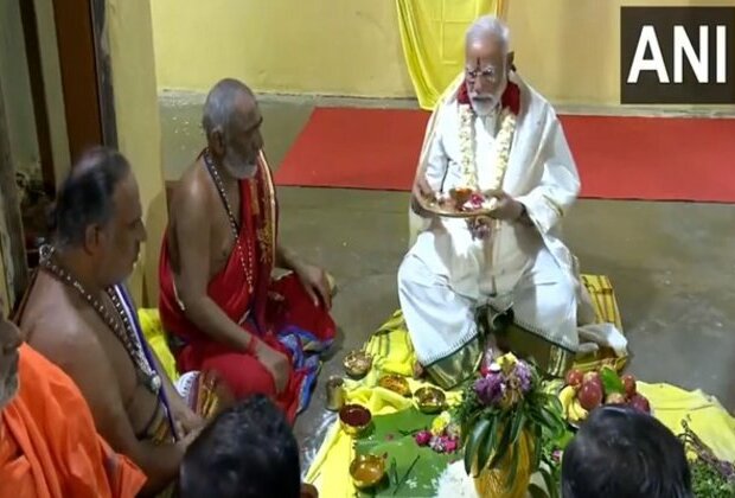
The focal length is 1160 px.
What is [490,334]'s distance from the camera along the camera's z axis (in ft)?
12.8

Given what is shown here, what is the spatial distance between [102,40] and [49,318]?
4.26 ft

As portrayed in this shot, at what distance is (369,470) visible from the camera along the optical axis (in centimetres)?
308

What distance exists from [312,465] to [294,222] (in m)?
2.05

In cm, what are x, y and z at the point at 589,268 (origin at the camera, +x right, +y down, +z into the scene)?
(92, 8, 479)

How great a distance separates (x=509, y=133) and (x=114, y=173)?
5.24 feet

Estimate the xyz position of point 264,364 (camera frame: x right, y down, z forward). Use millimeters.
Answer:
(-307, 346, 3475)

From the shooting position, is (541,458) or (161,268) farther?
(161,268)

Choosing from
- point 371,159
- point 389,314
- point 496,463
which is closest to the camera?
point 496,463

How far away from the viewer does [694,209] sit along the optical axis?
540cm

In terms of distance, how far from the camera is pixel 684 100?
690 centimetres

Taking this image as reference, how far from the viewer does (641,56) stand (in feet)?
23.0

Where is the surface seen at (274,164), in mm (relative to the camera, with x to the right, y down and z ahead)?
(-487, -444, 6070)

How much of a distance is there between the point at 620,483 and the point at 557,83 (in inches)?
222

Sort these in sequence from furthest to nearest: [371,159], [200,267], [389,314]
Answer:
[371,159] → [389,314] → [200,267]

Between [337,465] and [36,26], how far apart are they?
5.19 feet

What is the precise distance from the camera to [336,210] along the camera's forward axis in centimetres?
544

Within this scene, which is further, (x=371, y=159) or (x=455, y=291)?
(x=371, y=159)

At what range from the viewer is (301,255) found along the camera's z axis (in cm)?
493

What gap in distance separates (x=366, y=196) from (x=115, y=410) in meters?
3.12

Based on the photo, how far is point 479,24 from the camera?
12.3 ft

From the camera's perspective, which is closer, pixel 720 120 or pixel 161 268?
pixel 161 268

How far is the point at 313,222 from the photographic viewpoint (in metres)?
5.29
